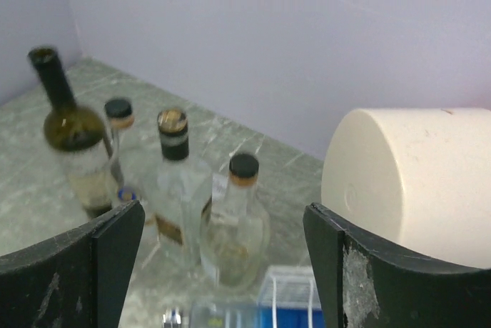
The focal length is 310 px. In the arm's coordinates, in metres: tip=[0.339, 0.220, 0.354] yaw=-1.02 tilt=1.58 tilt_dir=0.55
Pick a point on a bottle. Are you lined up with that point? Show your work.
Bottle: pixel (73, 126)
Going straight down, the gripper lands: below the image
Offset right in the image ≈ -0.180 m
Offset up in the image ≈ 0.201 m
Image right, in the arm's axes = (cos(yaw), sin(yaw)) = (cos(-1.02), sin(-1.02)) = (0.523, -0.852)
Image up, in the arm's axes = (-sin(yaw), cos(yaw)) = (0.852, 0.523)
Move = offset right · image right + offset up · image up = -0.180 · (0.523, -0.852) + 0.201 · (0.852, 0.523) = (0.077, 0.258) m
Goal = tip + move = (0.339, 0.220) + (0.077, 0.258) = (0.416, 0.478) m
Distance to move = √(0.077² + 0.258²) = 0.269 m
Lined up (within 0.02 m)? 0.269 ≥ 0.02, so no
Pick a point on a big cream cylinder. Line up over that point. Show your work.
Big cream cylinder: pixel (428, 169)
Going straight down, the gripper lands: below the image
Offset right in the image ≈ 0.215 m
Offset up in the image ≈ 0.125 m
Image right, in the arm's axes = (cos(yaw), sin(yaw)) = (cos(-1.02), sin(-1.02)) = (0.523, -0.852)
Image up, in the arm's axes = (-sin(yaw), cos(yaw)) = (0.852, 0.523)
Move = offset right · image right + offset up · image up = 0.215 · (0.523, -0.852) + 0.125 · (0.852, 0.523) = (0.219, -0.118) m
Goal = tip + move = (0.339, 0.220) + (0.219, -0.118) = (0.558, 0.102) m
Distance to move = √(0.219² + (-0.118)²) = 0.249 m
Lined up already (within 0.02 m)? 0.249 ≥ 0.02, so no
